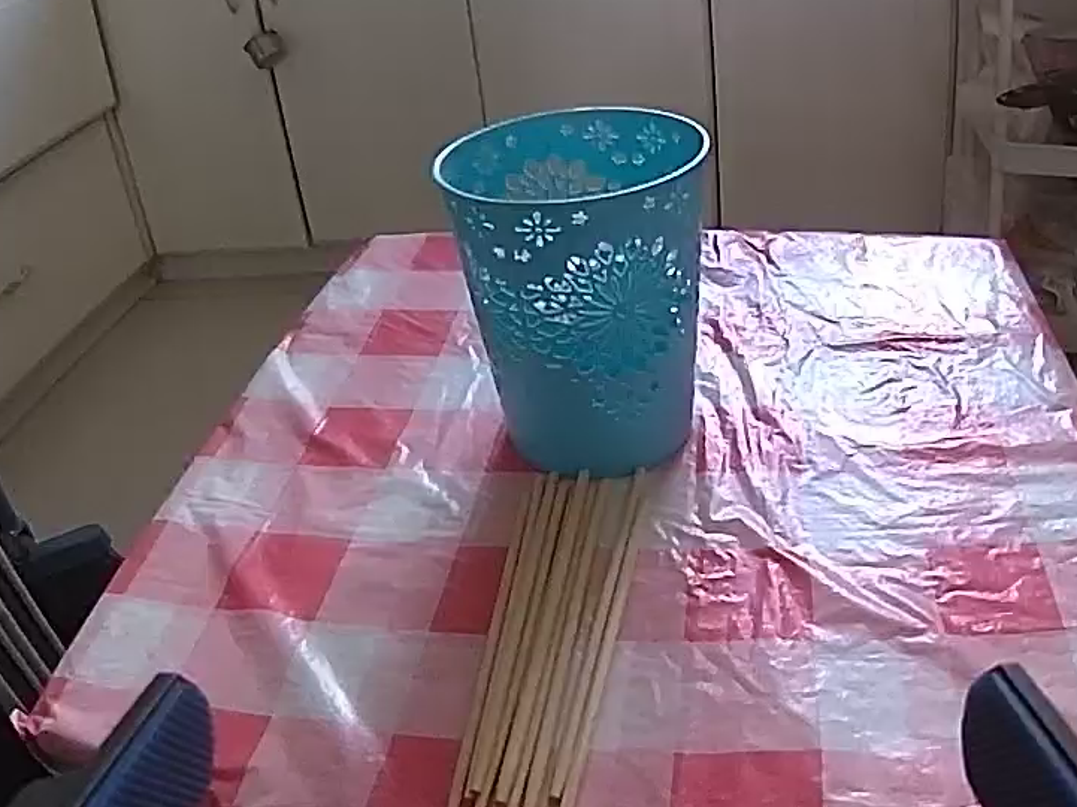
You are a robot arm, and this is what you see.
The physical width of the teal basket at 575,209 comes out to 11 centimetres.
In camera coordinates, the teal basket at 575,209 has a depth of 37 centimetres.
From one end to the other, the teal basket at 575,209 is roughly 19 centimetres.
